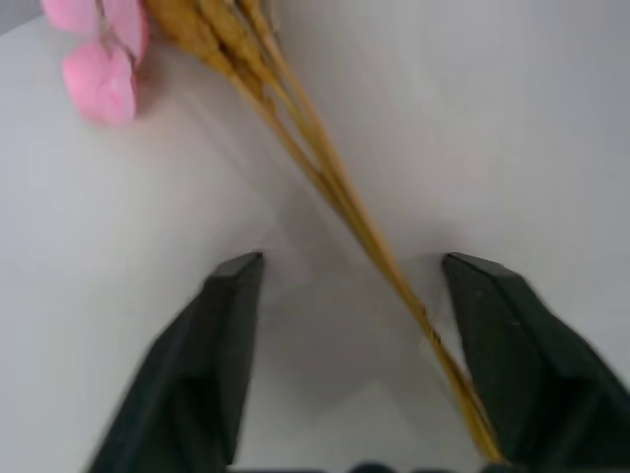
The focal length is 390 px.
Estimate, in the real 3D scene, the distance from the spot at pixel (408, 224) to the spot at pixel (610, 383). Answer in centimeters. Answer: 5.8
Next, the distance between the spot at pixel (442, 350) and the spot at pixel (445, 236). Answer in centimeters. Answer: 3.1
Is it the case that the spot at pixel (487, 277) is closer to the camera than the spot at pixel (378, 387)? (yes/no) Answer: Yes.
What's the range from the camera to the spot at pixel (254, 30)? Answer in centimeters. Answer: 9.2
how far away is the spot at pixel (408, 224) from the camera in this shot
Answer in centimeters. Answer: 10.8
